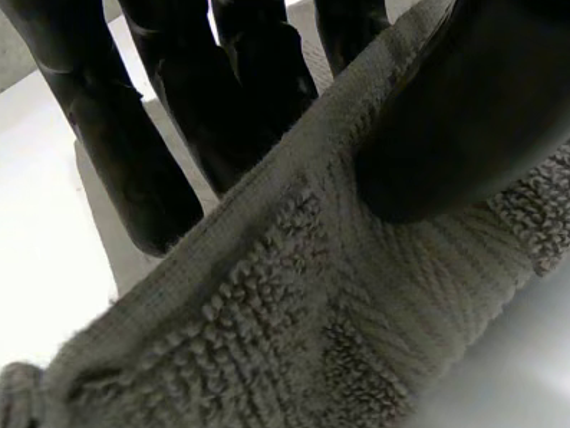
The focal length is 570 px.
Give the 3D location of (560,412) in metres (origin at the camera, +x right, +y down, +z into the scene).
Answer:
(0.093, 0.067, 0.179)

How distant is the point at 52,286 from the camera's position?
0.310m

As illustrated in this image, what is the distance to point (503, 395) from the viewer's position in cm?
18.9

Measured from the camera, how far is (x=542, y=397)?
0.185 meters

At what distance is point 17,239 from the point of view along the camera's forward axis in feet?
1.196

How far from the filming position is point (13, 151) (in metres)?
0.488

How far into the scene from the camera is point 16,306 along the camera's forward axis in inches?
12.19

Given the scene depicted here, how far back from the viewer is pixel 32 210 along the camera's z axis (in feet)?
1.264

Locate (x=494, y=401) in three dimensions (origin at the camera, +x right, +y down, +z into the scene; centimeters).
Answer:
(7.3, 6.6, 18.9)

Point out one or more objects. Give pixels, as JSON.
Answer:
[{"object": "towel", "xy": [297, 366]}]

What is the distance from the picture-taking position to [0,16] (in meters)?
0.644
